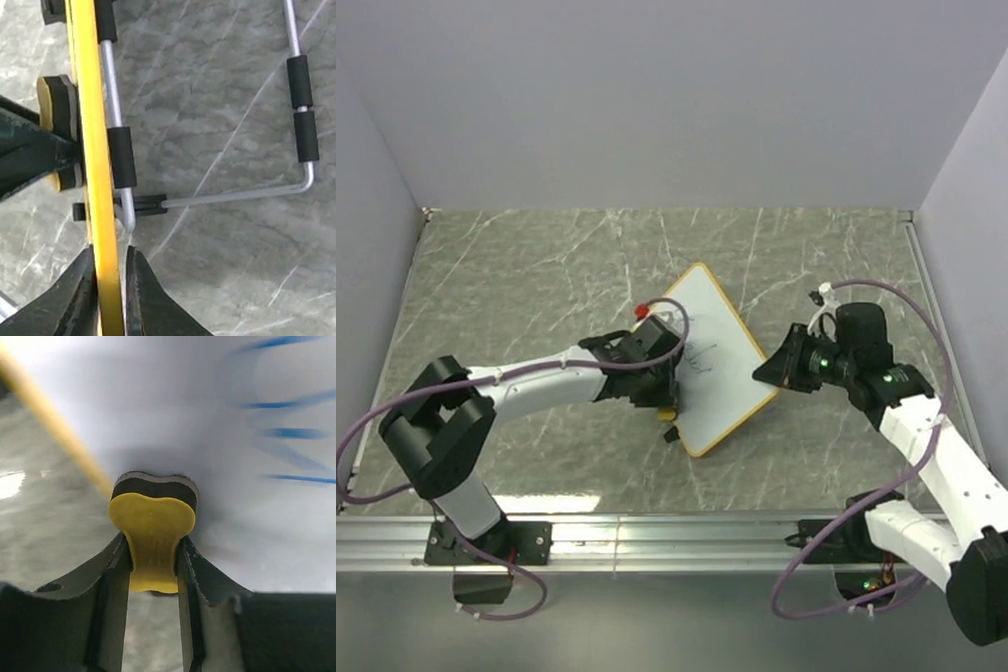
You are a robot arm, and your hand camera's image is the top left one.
Question: What depth does the camera see point (61, 294) at? Roughly is fine. Reply in plain English.
Answer: About 4 in.

Question: Compare the depth of point (155, 25) and point (101, 257). Which is farther? Reply in plain English.
Answer: Point (155, 25) is more distant.

Question: What's the camera's distance to point (134, 72)? Roughly is fine. Reply in plain English.
Answer: Roughly 13 in.

Question: Find the distance between point (184, 76) and the camera. Roughly is fine. Reply in plain English.
Answer: I'd say 12 in.

Question: Tell me which of point (154, 126) and point (287, 288) sits nearer to the lens. Reply in plain English.
Answer: I'd say point (287, 288).

Question: From point (287, 288), how far is point (155, 25)? Roughly is fine. Reply in plain English.
Answer: Around 7 in.

Question: what's the real distance point (184, 76) to point (61, 294)
Roughly is fine. Reply in plain English.
Answer: About 9 in apart.

